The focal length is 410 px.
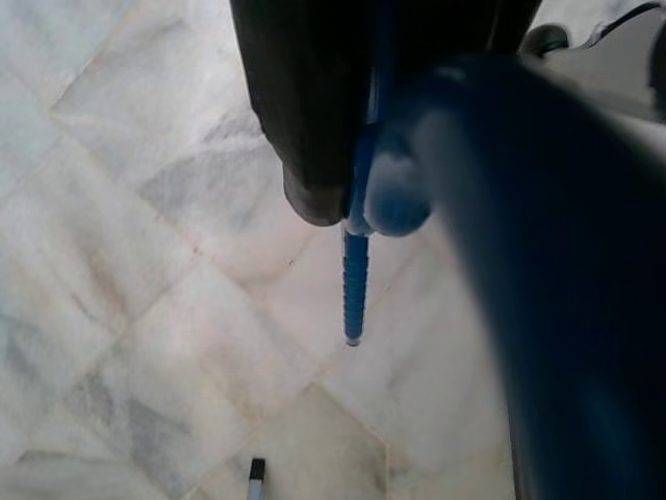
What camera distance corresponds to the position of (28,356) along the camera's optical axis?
67.8cm

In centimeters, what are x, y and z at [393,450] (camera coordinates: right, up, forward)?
(9.9, -32.1, 67.9)

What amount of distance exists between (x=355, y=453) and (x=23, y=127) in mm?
737

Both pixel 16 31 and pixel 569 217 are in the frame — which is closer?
pixel 569 217

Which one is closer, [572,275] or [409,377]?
[572,275]

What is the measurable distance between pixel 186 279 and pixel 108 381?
0.728 feet

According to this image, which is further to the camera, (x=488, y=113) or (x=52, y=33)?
(x=52, y=33)

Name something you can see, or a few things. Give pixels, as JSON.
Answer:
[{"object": "blue hanger", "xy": [359, 250]}]

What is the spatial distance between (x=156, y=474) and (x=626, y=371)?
80.2cm

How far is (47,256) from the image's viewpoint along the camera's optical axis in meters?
0.657

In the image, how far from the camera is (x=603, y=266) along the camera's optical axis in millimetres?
70

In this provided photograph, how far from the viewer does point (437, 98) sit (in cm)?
7.7

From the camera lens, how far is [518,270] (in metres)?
0.077

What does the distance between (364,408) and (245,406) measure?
0.196m

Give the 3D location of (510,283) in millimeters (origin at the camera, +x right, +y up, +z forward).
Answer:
(33, -5, 78)

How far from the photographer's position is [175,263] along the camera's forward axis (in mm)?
651

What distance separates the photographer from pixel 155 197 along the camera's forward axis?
639mm

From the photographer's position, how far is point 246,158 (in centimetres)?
62.7
